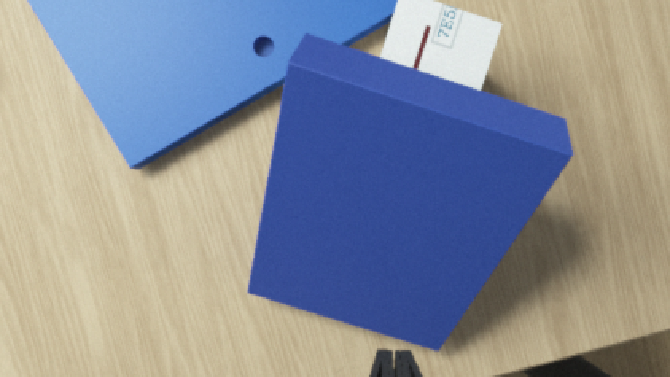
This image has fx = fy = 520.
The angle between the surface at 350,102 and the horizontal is 41°.
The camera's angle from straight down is 1°.
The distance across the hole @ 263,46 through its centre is 1.2 cm.
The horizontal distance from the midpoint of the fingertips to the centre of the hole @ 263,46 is 14.7 cm.
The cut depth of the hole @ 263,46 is 0.8 cm.
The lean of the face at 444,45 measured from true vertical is 90°.
